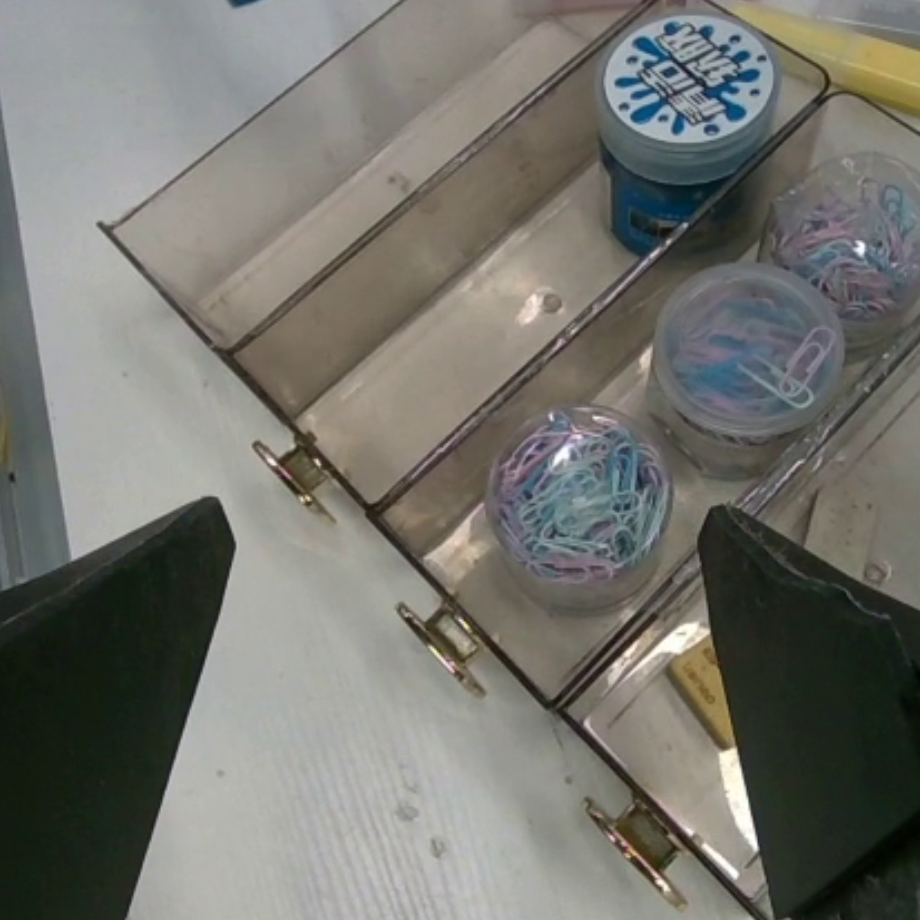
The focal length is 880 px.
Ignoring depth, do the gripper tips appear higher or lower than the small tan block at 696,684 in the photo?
The gripper tips are higher in the photo.

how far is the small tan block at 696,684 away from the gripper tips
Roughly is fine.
The small tan block at 696,684 sits 0.16 m from the gripper's fingertips.

